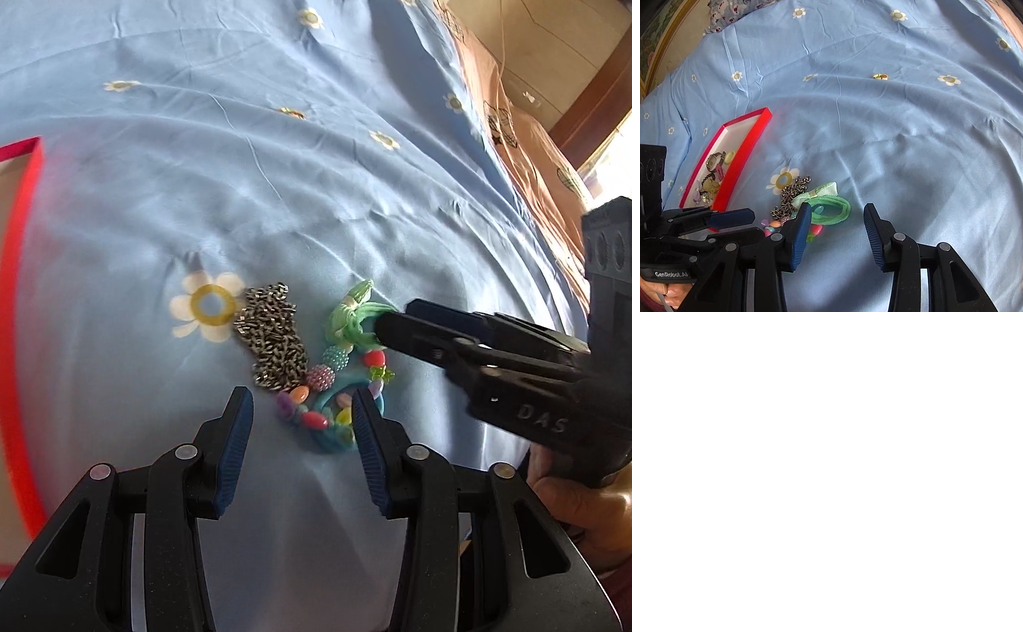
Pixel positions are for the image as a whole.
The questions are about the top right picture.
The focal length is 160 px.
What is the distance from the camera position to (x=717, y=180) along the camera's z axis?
0.281 m

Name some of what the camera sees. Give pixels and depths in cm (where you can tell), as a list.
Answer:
- patterned pillow (750, 4)
- watch (712, 159): 33.1 cm
- yellow ring (730, 156)
- shallow red tray (747, 153): 28.1 cm

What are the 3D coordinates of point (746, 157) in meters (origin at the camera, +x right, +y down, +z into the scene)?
(-0.164, 0.002, 0.277)

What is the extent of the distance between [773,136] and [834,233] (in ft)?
0.736

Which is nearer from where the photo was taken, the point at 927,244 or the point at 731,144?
the point at 927,244

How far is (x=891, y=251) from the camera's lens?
2.61 inches

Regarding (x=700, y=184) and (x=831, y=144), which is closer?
(x=831, y=144)

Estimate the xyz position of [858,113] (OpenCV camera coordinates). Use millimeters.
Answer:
(39, -62, 221)

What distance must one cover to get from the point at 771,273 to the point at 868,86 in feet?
0.902

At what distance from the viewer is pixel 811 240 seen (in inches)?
4.94

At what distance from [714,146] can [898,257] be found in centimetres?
50.7

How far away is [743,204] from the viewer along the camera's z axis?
19.7cm

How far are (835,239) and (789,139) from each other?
18.2cm

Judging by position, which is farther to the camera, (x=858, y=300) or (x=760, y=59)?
(x=760, y=59)

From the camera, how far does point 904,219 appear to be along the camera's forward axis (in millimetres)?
110

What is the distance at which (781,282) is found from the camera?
1.91 inches

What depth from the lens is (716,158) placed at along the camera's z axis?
0.343 metres

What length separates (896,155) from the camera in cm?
15.8
